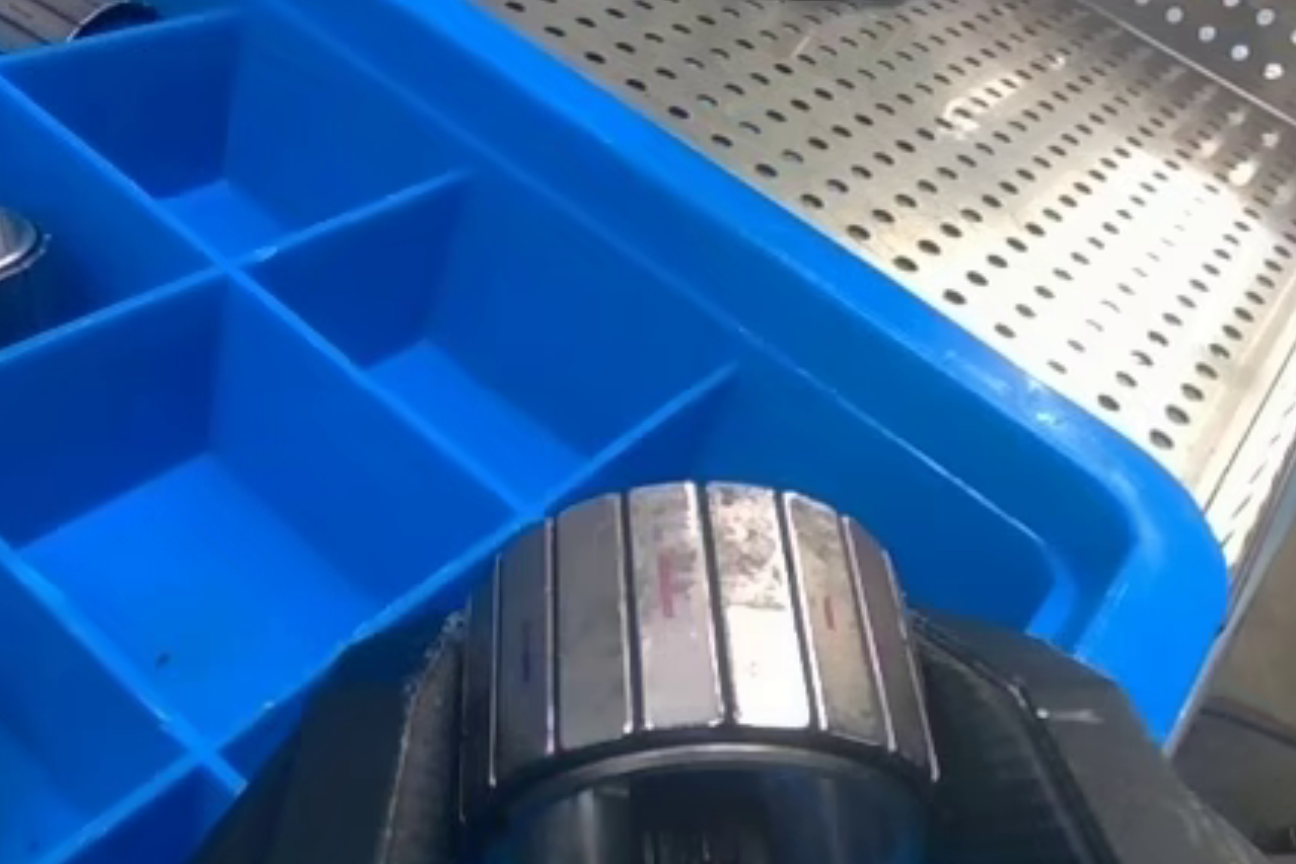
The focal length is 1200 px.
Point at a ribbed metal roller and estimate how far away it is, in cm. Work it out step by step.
Position in the image: (698, 734)
Opposite edges: (466, 717), (923, 717)
Size in the image = 923 - 466 = 457 px
Actual size ≈ 3.2 cm
Distance from the camera = focal length × actual size / size in the image = 1200 × 3.2 / 457 = 8.4 cm
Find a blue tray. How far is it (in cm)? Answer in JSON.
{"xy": [400, 293], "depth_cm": 20.2}
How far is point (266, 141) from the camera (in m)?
0.220
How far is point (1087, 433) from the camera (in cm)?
16.0
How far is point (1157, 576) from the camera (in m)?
0.145
